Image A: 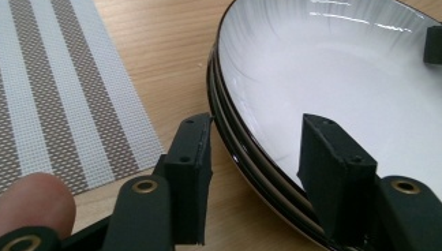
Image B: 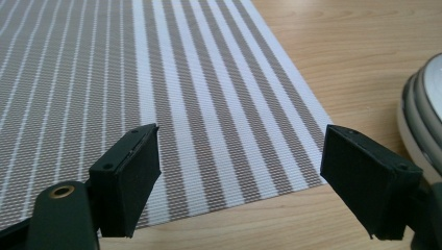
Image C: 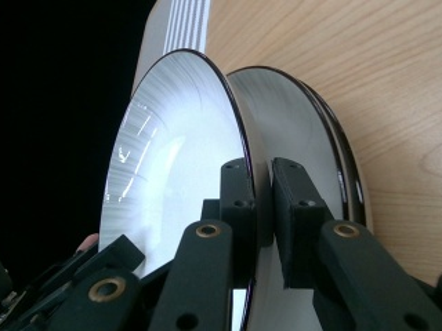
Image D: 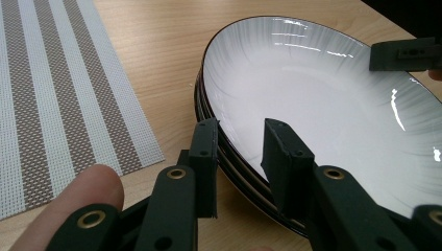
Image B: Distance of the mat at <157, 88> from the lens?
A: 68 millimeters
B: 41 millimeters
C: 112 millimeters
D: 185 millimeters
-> D
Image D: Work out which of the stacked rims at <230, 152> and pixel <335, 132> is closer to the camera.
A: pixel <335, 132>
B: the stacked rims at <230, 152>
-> B
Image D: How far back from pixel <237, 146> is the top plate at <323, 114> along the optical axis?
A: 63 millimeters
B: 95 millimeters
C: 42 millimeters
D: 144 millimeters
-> A
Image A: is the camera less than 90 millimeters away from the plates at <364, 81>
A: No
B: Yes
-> A
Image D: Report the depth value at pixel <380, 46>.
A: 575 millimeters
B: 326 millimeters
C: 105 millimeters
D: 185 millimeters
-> D
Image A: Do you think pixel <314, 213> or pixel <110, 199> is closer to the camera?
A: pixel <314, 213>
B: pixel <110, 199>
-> A
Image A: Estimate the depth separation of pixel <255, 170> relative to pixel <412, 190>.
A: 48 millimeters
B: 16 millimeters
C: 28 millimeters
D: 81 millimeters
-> A
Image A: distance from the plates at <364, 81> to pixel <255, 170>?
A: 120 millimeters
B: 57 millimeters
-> A
